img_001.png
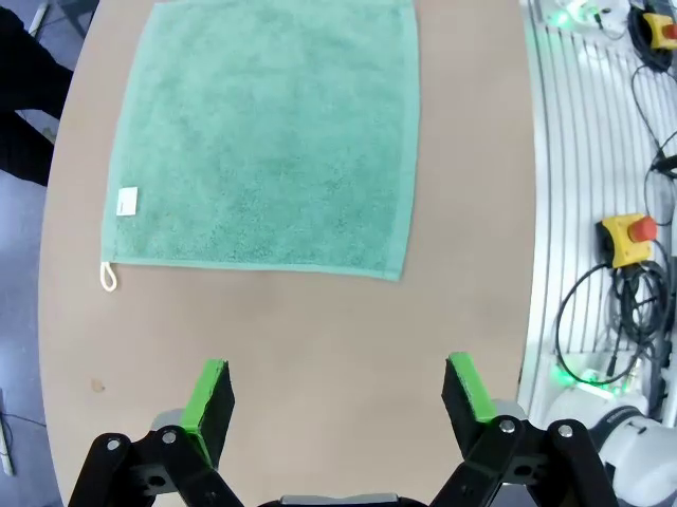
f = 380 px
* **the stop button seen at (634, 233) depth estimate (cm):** 46.4
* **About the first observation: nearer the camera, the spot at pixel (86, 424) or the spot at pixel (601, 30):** spot at pixel (86, 424)
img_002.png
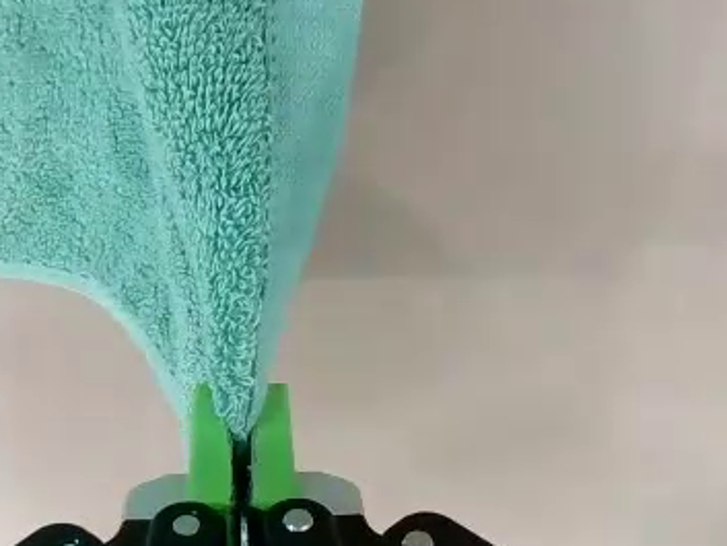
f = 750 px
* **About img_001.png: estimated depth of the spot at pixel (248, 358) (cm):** 39.0
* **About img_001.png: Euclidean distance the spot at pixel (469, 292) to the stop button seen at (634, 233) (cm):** 33.1
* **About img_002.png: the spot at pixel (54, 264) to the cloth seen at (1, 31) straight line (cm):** 9.1
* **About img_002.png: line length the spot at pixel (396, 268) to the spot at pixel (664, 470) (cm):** 14.6
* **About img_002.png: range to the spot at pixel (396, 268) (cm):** 26.1
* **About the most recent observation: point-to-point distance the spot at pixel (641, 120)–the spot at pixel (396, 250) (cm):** 9.5
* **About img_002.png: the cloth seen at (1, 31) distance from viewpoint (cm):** 23.1
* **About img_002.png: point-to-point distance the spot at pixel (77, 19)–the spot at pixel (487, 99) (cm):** 13.9
